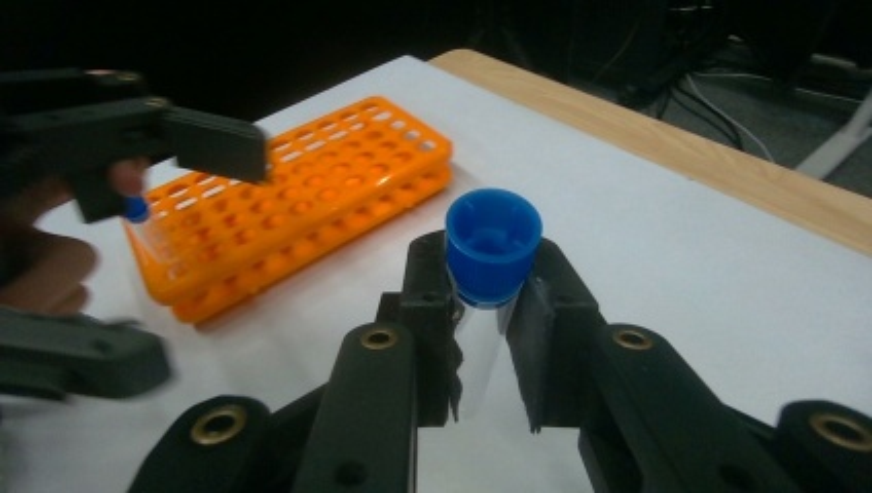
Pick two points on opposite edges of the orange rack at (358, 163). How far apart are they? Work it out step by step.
Real size ≈ 23.7 cm
Edges: (143, 272), (430, 129)
Size in the image = √((430 − 143)² + (272 − 129)²) = 321 px
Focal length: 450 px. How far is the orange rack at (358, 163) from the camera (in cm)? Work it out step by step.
Depth = focal length × real size ÷ size in the image = 450 × 23.7 ÷ 321 = 33.2 cm
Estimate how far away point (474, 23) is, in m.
1.527
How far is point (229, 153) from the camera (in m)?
0.181
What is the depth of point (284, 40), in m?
1.058
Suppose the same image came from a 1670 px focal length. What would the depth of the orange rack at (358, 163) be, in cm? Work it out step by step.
Depth = focal length × real size ÷ size in the image = 1670 × 23.7 ÷ 321 = 123.3 cm
